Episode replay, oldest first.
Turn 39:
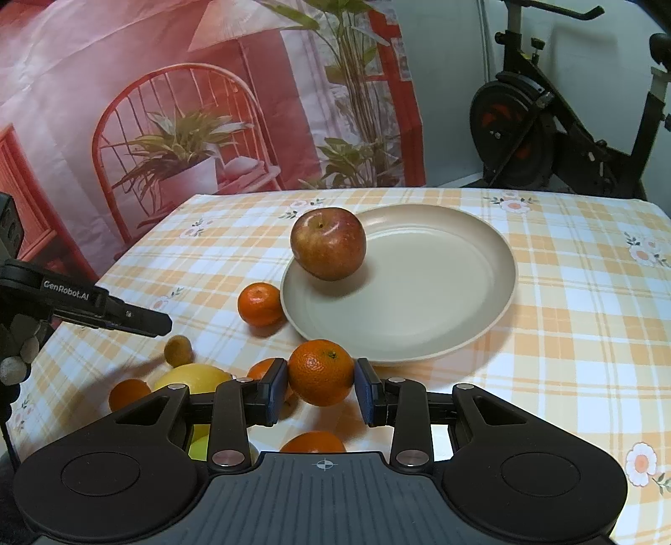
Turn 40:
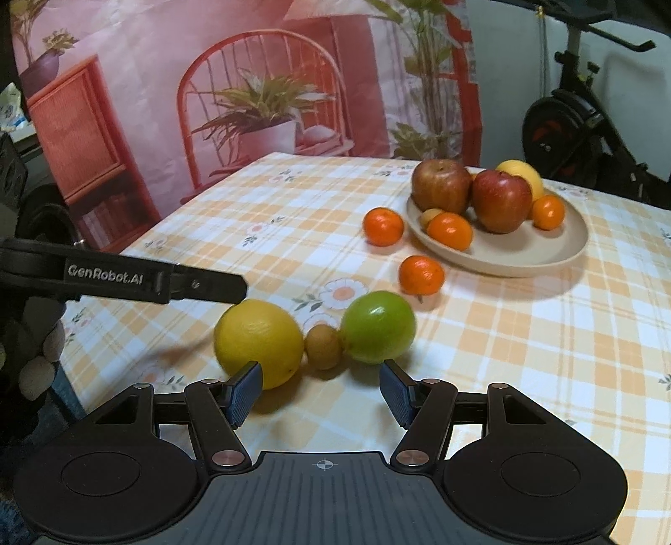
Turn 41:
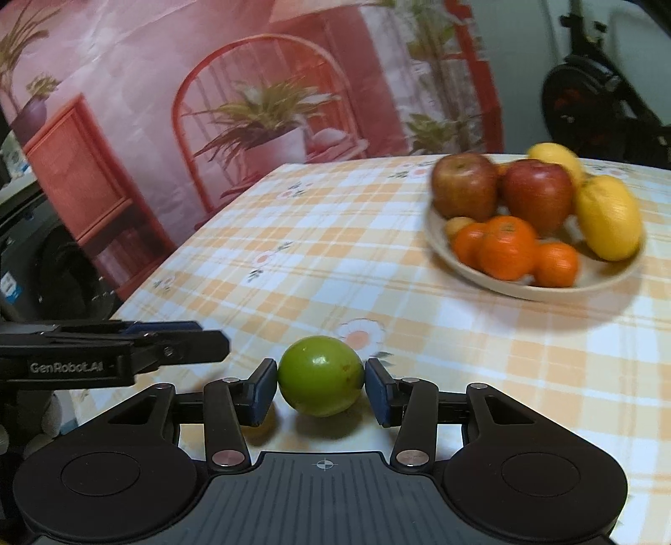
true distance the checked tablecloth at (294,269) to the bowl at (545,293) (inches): 8.9
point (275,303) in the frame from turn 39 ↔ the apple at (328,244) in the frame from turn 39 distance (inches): 2.5
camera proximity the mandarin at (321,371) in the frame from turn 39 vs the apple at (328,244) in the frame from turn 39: mandarin
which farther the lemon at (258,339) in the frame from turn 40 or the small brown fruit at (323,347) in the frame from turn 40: small brown fruit
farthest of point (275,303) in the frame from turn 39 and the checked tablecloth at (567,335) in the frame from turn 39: point (275,303) in the frame from turn 39
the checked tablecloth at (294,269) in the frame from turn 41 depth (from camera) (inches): 12.1
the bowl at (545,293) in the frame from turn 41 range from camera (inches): 5.8
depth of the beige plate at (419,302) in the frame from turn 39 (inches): 9.5
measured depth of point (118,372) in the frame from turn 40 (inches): 9.4
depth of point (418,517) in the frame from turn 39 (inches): 1.6
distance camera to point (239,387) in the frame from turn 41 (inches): 4.1
